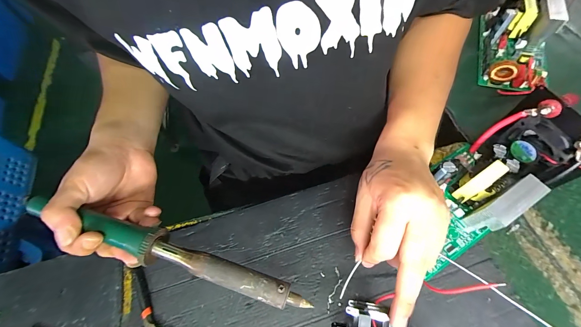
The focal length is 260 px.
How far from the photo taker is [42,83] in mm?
1535

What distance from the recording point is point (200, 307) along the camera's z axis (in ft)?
0.968

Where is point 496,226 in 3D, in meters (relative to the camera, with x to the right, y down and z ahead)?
(0.212, 0.064, 0.264)

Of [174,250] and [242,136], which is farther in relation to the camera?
[242,136]

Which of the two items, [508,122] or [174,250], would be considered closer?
[174,250]

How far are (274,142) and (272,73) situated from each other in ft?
0.340

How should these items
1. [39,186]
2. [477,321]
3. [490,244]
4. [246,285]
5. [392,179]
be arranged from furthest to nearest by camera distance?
[39,186] → [490,244] → [477,321] → [392,179] → [246,285]

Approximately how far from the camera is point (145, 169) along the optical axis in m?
0.286

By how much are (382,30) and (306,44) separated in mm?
64

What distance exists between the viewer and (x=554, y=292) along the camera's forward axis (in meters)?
0.270

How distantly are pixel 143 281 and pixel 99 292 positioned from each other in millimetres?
60

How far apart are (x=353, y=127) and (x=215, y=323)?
0.275 m

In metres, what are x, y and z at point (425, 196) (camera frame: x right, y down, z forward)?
(0.114, 0.028, 0.217)

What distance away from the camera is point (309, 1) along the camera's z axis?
0.630ft

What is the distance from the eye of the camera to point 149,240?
0.697 feet

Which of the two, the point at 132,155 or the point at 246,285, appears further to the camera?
the point at 132,155

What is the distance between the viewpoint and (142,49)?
228 mm

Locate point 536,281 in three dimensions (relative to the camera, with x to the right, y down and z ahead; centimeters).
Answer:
(26.5, 12.7, 27.6)

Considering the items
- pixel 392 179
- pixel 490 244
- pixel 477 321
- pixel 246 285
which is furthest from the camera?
pixel 490 244

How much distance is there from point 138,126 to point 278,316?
265mm

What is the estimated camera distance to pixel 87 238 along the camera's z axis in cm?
20.7

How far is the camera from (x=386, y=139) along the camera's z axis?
27.7cm

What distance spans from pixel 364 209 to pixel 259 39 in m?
0.182
